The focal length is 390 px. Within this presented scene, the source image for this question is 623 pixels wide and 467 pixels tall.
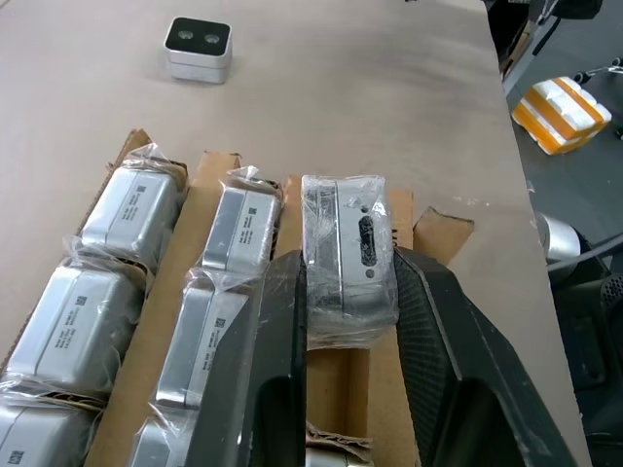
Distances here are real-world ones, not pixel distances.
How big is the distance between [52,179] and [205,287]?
12.4cm

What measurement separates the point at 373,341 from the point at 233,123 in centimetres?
18.5

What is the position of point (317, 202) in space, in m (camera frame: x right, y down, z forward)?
(0.002, -0.009, 0.101)

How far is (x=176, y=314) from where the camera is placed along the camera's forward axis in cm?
14.3

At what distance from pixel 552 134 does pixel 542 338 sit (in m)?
1.488

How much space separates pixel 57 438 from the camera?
10.7 centimetres

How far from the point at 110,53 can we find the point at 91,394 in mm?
232

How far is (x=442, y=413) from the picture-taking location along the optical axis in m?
0.063

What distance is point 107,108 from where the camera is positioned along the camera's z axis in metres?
0.230

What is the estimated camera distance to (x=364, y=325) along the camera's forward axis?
3.57 inches

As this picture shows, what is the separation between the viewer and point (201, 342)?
4.93 inches

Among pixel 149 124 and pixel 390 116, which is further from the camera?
pixel 390 116

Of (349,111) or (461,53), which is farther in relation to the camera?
(461,53)

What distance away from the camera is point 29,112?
0.714ft

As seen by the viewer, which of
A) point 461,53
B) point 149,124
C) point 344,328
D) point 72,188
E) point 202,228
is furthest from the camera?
point 461,53

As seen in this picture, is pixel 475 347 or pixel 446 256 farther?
pixel 446 256

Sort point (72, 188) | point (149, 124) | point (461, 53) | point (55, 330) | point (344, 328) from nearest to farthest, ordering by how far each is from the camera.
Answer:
1. point (344, 328)
2. point (55, 330)
3. point (72, 188)
4. point (149, 124)
5. point (461, 53)

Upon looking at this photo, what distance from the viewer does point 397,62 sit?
0.304 meters

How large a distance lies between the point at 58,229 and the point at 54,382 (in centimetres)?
9.5

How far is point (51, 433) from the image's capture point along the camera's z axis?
107 millimetres

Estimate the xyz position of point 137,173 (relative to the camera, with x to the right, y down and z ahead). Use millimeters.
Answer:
(-73, -26, 160)

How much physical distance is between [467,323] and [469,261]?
0.159 m

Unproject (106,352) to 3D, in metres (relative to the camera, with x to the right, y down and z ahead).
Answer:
(-0.068, 0.039, 0.126)
